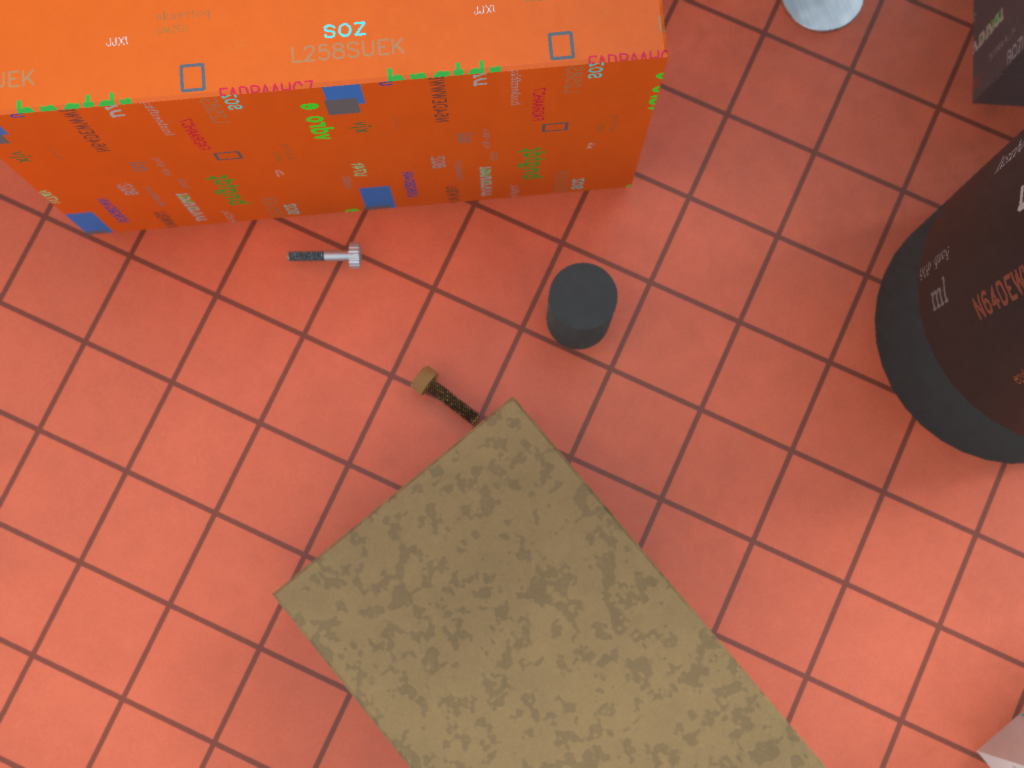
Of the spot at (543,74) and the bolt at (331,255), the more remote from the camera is the bolt at (331,255).
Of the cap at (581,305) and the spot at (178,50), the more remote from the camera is the cap at (581,305).
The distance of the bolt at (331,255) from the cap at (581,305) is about 7.4 cm.
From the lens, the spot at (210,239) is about 37.2 cm away.
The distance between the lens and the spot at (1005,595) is 35.6 cm.
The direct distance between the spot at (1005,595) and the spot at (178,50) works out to 25.2 cm.
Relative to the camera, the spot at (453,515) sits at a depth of 32.4 cm.
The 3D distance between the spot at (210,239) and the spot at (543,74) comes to 12.7 cm.
